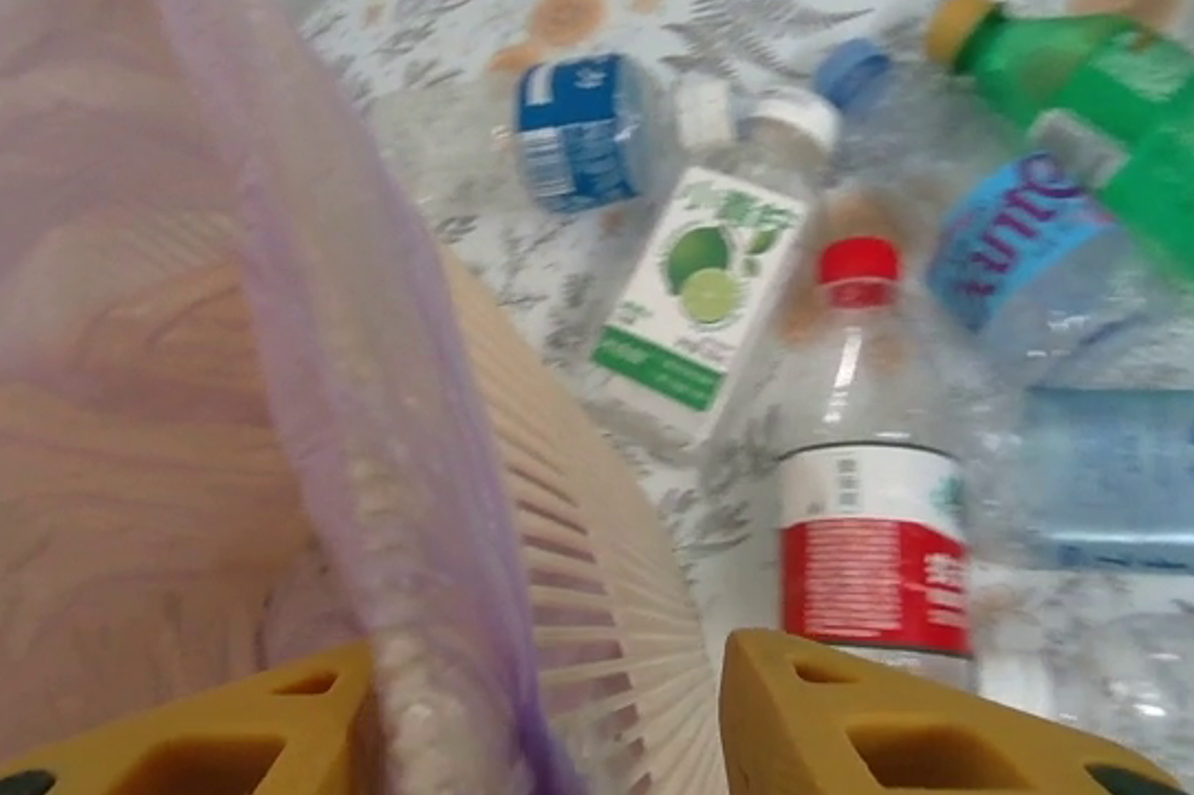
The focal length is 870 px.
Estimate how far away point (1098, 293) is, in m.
0.28
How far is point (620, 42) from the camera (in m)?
0.44
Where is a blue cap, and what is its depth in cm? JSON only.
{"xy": [853, 73], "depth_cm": 35.7}
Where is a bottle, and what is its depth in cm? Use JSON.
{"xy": [873, 476], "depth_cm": 28.5}
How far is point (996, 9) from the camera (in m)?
0.34
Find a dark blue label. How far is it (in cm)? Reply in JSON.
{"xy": [580, 124], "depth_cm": 35.8}
